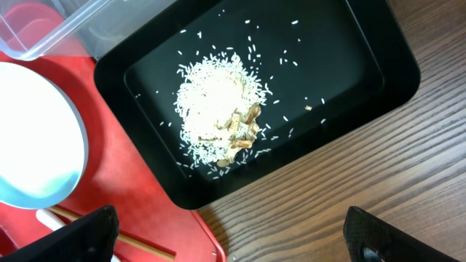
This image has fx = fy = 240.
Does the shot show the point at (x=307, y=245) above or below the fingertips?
The point at (x=307, y=245) appears below the fingertips in the shot.
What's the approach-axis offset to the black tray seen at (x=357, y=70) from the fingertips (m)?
It's 0.177 m.
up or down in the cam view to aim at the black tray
The gripper should go up.
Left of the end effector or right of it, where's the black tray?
Right!
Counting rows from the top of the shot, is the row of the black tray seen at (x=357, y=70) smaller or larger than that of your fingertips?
The row number is smaller for the black tray seen at (x=357, y=70).
